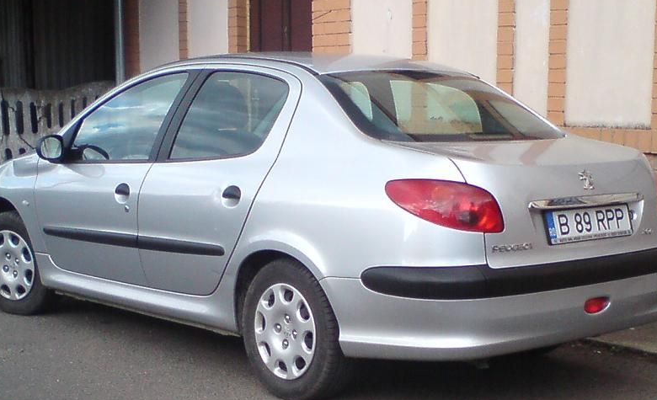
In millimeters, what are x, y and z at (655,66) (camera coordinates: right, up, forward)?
(2116, 866, 7171)

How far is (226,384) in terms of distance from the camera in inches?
217

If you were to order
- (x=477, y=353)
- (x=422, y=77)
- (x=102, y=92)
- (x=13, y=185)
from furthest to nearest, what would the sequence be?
(x=102, y=92), (x=13, y=185), (x=422, y=77), (x=477, y=353)

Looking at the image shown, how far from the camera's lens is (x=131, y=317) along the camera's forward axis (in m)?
7.06

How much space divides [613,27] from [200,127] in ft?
10.3

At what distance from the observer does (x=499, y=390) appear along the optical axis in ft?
17.8

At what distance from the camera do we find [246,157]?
17.9ft

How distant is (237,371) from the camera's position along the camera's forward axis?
18.9ft

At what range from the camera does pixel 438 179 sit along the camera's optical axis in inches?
182

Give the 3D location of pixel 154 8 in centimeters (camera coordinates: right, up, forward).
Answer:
(-178, 196, 1145)

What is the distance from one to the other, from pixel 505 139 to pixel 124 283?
227 cm

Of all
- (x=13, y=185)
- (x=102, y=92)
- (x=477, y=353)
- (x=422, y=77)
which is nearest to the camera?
(x=477, y=353)

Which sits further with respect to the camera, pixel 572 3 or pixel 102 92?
pixel 102 92

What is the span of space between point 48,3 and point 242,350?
7.98 meters

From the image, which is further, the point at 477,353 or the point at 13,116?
the point at 13,116

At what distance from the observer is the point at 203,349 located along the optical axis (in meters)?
6.25

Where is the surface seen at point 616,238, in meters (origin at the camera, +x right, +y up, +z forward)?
(1.31, -0.18, 5.03)

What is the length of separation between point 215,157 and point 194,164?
0.13 m

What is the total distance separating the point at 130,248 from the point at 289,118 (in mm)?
1272

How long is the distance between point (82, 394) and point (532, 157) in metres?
2.41

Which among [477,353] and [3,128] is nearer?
[477,353]

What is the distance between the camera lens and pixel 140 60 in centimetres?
1160

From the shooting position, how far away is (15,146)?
1156 centimetres
